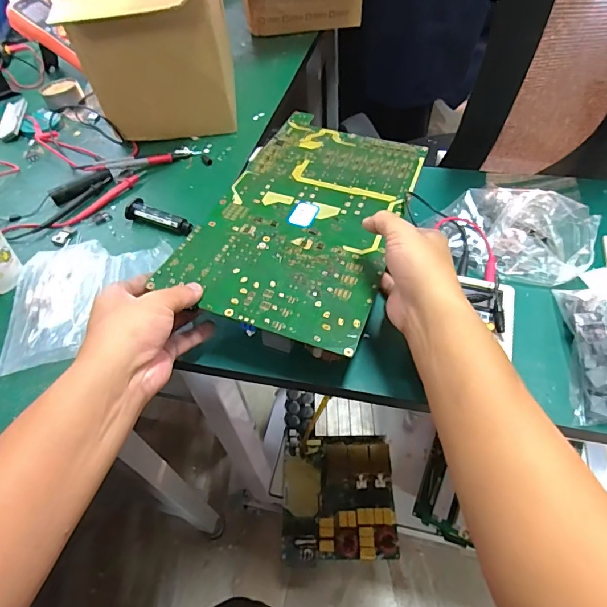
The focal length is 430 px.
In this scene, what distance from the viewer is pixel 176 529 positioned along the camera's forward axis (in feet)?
3.365

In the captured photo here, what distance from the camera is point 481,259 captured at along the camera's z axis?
464 mm

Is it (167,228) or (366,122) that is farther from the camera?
(366,122)

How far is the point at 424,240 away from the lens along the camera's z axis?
0.346 meters

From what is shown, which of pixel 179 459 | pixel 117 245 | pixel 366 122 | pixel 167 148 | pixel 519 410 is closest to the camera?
pixel 519 410

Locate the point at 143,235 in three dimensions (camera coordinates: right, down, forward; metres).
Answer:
(-0.198, -0.084, 0.534)

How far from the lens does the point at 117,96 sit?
23.74 inches

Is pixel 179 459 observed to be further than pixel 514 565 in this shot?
Yes

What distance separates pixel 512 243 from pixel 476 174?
145 millimetres

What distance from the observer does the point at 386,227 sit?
1.193ft

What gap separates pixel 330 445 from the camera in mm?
916

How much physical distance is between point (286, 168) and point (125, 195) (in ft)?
0.740

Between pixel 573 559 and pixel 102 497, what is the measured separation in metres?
1.167

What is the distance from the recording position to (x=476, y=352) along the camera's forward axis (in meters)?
0.300

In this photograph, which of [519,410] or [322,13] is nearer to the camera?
[519,410]

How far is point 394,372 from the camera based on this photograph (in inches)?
15.54

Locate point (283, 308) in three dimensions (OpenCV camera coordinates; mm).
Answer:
(-18, 4, 381)

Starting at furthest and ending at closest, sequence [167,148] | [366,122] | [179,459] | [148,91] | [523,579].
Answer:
[179,459], [366,122], [167,148], [148,91], [523,579]

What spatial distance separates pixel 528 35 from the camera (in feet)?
1.505

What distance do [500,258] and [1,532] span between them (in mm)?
478

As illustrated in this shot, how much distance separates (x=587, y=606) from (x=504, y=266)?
1.046 feet

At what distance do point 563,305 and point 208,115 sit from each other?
1.752 ft

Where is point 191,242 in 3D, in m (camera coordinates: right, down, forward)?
(-0.112, -0.061, 0.434)
